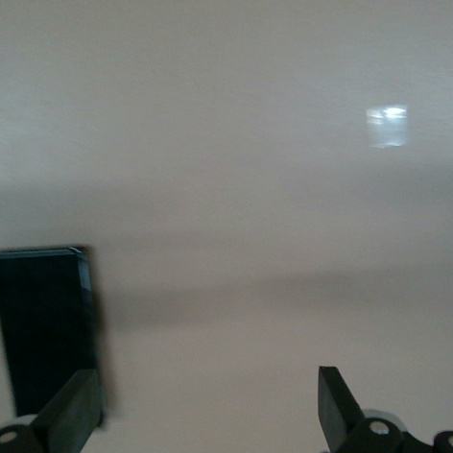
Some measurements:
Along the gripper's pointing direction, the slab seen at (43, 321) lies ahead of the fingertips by 12 cm.
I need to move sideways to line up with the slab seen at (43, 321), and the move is 14 cm left.
